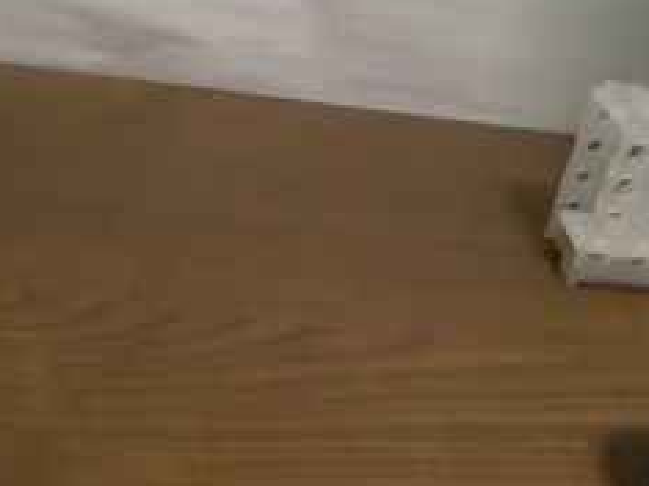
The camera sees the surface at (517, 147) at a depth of 63 centimeters.
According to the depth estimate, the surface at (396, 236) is 50 centimeters from the camera.
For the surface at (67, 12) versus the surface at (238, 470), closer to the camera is the surface at (238, 470).
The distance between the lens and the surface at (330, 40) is 62 centimeters.
